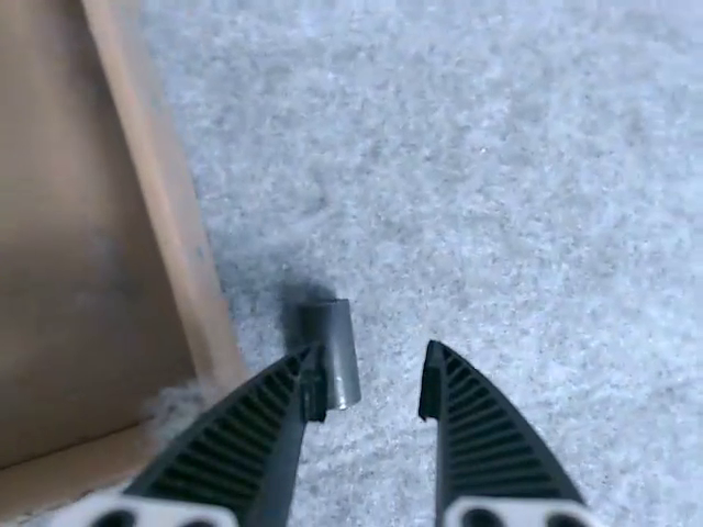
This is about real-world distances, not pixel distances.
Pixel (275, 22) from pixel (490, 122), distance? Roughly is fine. about 0.09 m
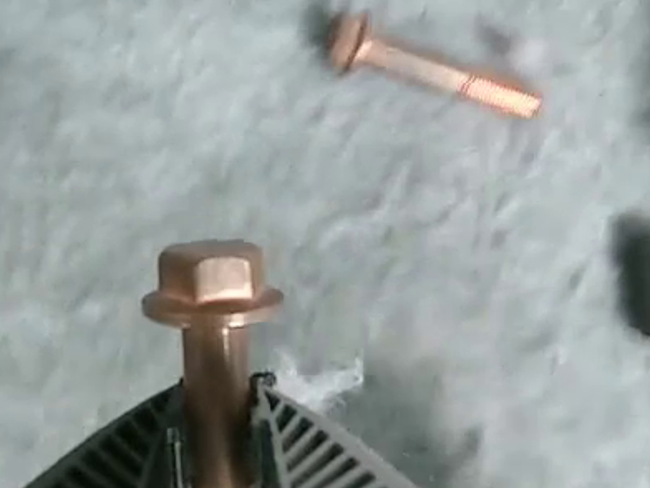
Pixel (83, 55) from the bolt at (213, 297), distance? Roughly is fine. about 0.14 m
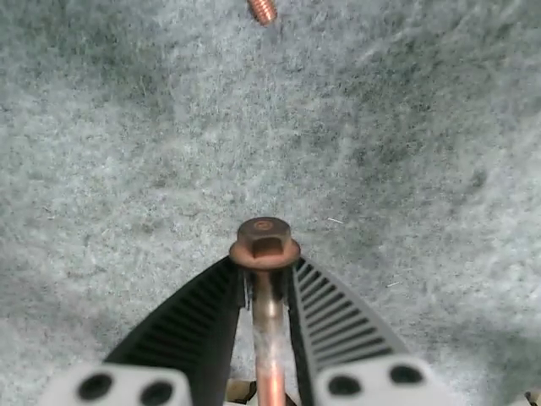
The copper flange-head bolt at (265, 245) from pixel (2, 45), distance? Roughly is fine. about 0.16 m
